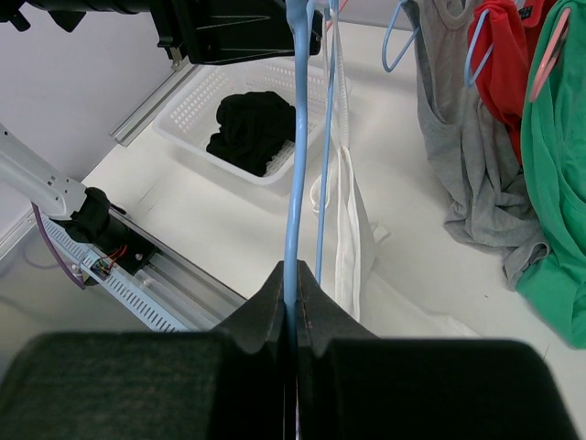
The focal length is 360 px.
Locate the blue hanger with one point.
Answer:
(299, 139)

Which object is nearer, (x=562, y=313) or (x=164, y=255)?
(x=562, y=313)

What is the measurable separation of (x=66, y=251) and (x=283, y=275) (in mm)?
786

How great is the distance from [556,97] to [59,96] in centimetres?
91.9

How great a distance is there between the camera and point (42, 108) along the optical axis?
2.568ft

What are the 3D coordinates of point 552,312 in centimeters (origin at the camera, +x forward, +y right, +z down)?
(44.4, 32.5, 11.0)

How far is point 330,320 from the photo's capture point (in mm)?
83

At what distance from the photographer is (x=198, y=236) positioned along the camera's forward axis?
68.5 centimetres

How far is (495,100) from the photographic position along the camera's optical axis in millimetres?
408

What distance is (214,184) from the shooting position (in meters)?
0.74

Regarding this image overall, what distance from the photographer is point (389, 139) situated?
2.231ft

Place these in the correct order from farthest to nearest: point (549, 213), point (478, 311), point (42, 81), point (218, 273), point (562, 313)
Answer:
point (42, 81) → point (218, 273) → point (478, 311) → point (562, 313) → point (549, 213)

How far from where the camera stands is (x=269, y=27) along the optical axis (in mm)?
228

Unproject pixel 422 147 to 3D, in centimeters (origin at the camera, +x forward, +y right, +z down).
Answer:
(65.2, 23.5, -14.2)

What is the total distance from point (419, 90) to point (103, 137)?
0.80 metres

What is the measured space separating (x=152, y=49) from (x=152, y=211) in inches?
18.06

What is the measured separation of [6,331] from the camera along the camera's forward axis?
0.70m

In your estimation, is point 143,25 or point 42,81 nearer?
point 42,81
